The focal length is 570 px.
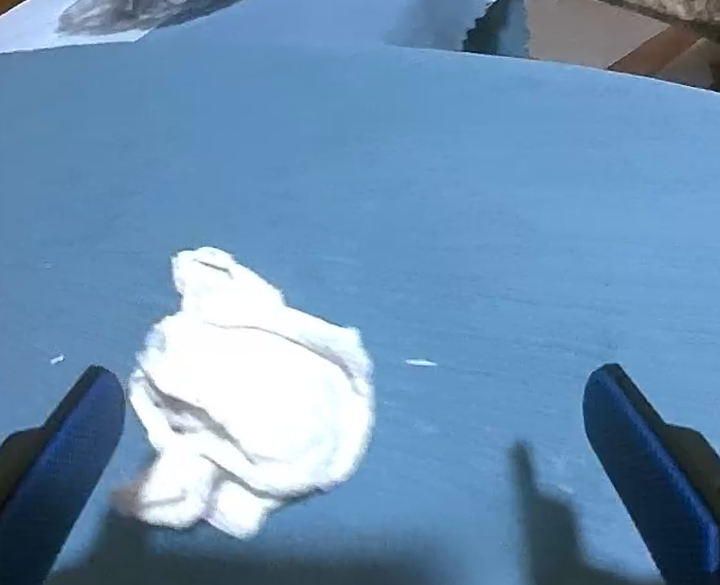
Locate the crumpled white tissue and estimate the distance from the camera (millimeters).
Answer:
(253,386), 139 millimeters

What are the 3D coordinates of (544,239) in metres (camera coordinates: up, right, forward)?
(0.019, 0.070, 0.203)

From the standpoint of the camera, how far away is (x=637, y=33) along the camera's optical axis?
145.3cm

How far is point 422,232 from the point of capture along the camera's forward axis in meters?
0.213

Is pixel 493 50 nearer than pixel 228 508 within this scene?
No

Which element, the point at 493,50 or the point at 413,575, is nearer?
the point at 413,575

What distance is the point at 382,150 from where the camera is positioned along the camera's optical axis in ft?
0.811

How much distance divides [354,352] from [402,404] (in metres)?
0.022

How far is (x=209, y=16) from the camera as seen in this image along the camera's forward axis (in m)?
0.427

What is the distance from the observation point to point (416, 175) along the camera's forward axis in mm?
234

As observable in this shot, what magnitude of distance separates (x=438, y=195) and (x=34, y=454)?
0.599ft

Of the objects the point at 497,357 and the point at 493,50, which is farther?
the point at 493,50

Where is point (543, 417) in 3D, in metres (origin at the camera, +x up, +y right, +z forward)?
(-0.038, 0.054, 0.159)

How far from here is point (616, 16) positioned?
5.070 ft

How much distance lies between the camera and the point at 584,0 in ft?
5.474

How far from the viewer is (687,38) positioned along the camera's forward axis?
1418 mm

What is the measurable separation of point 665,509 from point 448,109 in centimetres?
21.9

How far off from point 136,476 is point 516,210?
6.60 inches
